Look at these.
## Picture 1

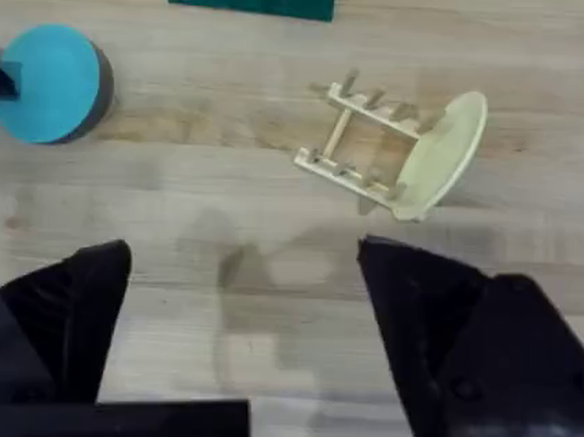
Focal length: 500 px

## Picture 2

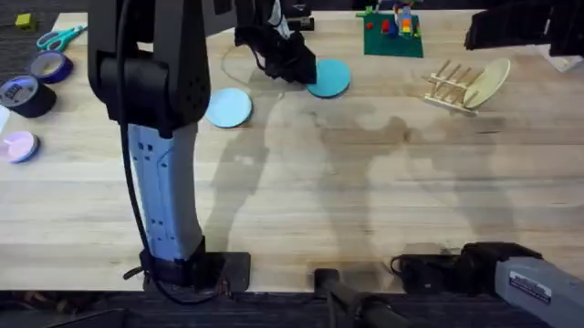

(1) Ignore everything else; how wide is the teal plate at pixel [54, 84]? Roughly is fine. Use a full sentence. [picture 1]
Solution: A grasp on the teal plate at pixel [54, 84] requires a jaw opening of about 84 millimeters.
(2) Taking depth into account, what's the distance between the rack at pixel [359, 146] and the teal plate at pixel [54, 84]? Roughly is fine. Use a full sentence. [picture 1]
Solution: The vector from the rack at pixel [359, 146] to the teal plate at pixel [54, 84] has a length of 289 millimeters.
